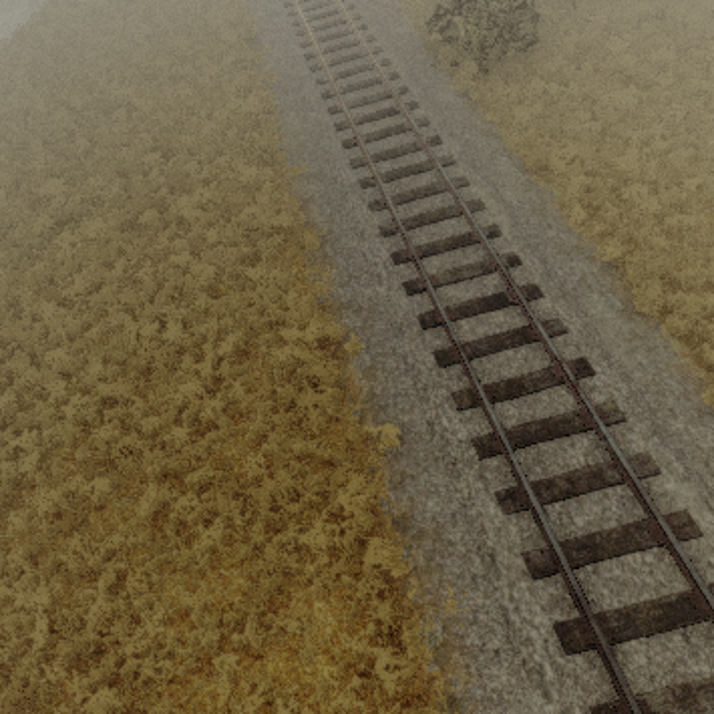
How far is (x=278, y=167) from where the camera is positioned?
18.2 metres

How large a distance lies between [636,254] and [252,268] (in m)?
8.66

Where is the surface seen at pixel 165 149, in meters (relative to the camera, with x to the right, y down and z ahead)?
(-6.26, -6.78, 19.76)

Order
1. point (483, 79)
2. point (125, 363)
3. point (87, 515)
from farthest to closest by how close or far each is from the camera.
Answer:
point (483, 79)
point (125, 363)
point (87, 515)

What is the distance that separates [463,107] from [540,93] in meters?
2.23

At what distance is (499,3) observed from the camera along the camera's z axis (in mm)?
18535

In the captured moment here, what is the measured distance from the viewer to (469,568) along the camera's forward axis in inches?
419

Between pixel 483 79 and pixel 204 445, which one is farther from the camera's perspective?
pixel 483 79

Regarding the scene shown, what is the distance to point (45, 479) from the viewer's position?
12974 mm

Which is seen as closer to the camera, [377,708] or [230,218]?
[377,708]

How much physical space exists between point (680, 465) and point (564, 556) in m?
2.55

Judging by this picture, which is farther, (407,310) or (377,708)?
(407,310)

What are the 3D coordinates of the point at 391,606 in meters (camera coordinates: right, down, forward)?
(0.44, 3.76, 10.73)

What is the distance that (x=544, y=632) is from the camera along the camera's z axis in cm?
989

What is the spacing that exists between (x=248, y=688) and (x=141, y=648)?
1.92 meters

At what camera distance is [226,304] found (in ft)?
49.7

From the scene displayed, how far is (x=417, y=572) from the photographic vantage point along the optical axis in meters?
10.8

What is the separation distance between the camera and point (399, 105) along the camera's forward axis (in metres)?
18.4

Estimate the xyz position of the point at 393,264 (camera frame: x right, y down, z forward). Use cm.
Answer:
(76, -214, 1458)

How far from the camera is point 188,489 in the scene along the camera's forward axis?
1253 centimetres

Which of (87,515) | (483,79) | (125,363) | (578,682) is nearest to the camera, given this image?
(578,682)

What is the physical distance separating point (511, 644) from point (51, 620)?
7636mm

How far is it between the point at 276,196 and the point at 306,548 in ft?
31.7
